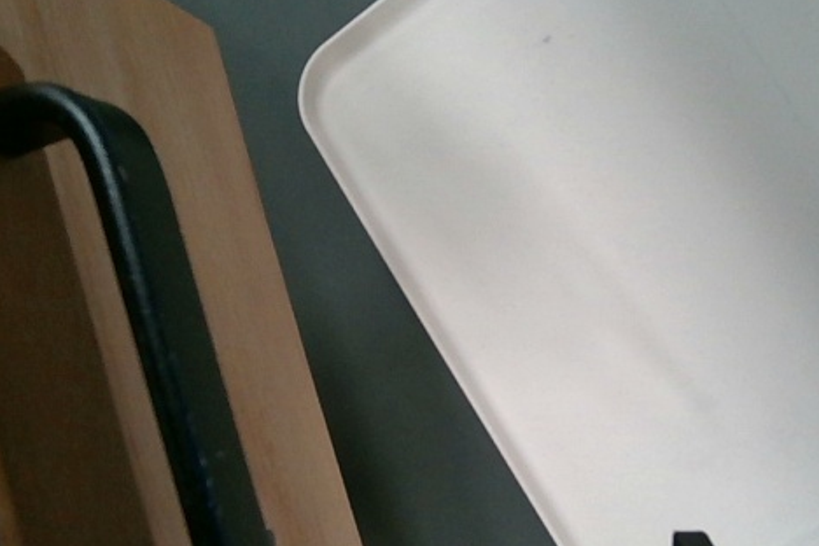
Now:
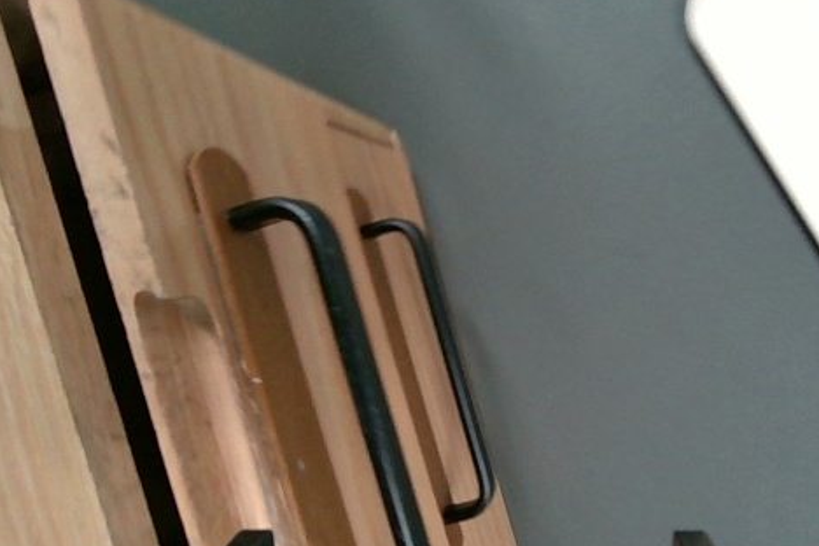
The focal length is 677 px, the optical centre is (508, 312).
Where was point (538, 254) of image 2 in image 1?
hidden
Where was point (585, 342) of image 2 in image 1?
hidden
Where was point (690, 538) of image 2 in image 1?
on the gripper
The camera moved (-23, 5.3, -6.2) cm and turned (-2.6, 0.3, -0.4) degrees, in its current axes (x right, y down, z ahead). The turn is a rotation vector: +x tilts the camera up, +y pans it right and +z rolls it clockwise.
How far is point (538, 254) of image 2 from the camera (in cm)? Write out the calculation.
In image 1: hidden, so can't triangulate
Depth by eye ≈ 47.6 cm
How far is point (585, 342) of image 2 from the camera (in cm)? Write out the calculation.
In image 1: hidden, so can't triangulate
Depth by eye ≈ 47.5 cm
